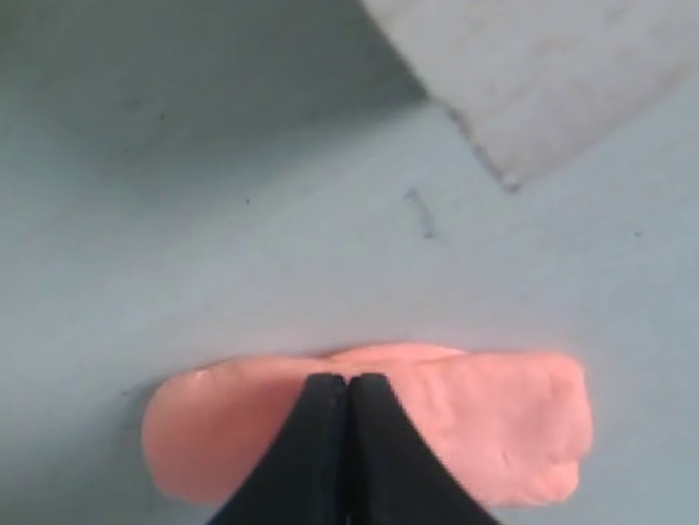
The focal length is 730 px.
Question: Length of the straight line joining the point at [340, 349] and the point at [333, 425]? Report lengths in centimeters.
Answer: 4.0 centimeters

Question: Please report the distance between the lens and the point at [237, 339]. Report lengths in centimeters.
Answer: 14.0 centimeters

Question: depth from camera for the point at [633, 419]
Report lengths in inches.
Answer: 5.4 inches

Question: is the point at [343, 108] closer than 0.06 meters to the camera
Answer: No

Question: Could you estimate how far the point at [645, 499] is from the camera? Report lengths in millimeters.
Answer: 143 millimeters

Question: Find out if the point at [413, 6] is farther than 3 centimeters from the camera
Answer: Yes

